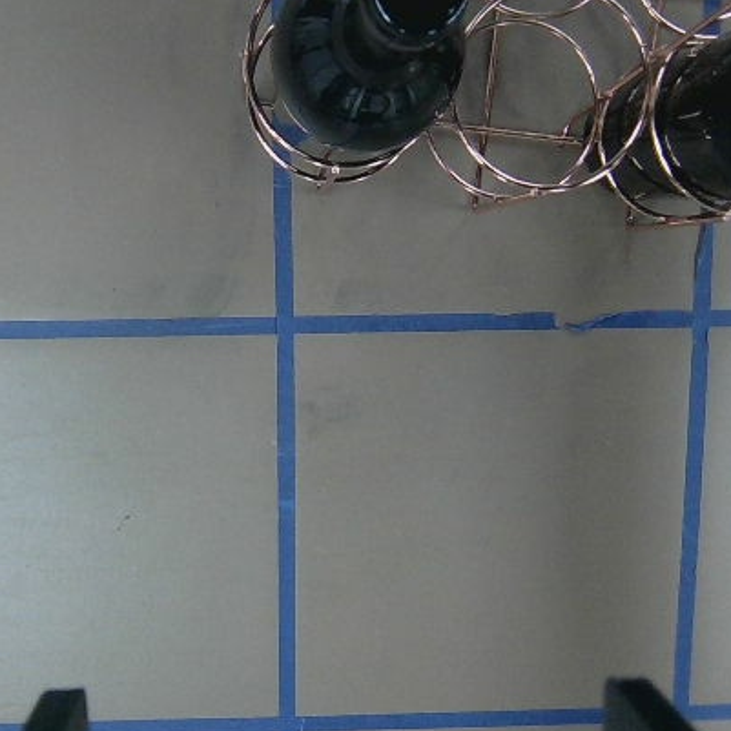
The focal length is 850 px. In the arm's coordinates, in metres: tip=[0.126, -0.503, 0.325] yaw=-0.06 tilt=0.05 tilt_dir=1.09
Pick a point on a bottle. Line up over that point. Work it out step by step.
Bottle: pixel (356, 84)
Spot straight below the gripper: (288, 454)
Offset right in the image ~ 0.022 m
Offset up in the image ~ 0.154 m
Image right, in the arm's axes = (cos(yaw), sin(yaw)) = (cos(-0.06), sin(-0.06)) = (0.998, -0.060)
Image up, in the arm's axes = (-sin(yaw), cos(yaw)) = (0.060, 0.998)
Move = offset right * image right + offset up * image up = 0.022 * (0.998, -0.060) + 0.154 * (0.060, 0.998) = (0.031, 0.152) m
Target = tip + move = (0.126, -0.503) + (0.031, 0.152) = (0.157, -0.351) m
Distance to move = sqrt(0.031**2 + 0.152**2) = 0.155 m
Already lined up (within 0.02 m)? 0.155 >= 0.02, so no
